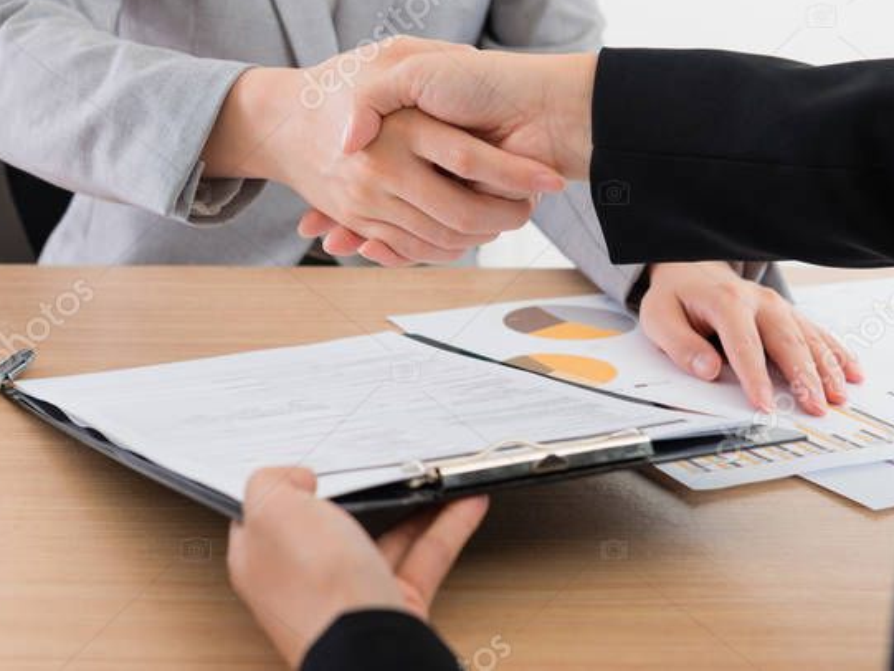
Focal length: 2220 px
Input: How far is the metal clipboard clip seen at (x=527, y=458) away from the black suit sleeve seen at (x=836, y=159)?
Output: 18.7 centimetres
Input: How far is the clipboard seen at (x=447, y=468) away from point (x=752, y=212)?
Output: 19.4 centimetres
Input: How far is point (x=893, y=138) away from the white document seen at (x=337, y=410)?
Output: 24.8 centimetres
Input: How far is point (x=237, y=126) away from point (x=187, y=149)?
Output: 2.9 centimetres
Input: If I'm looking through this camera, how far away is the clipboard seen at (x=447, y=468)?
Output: 80.1 centimetres
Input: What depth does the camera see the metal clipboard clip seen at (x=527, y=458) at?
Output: 81.7 centimetres
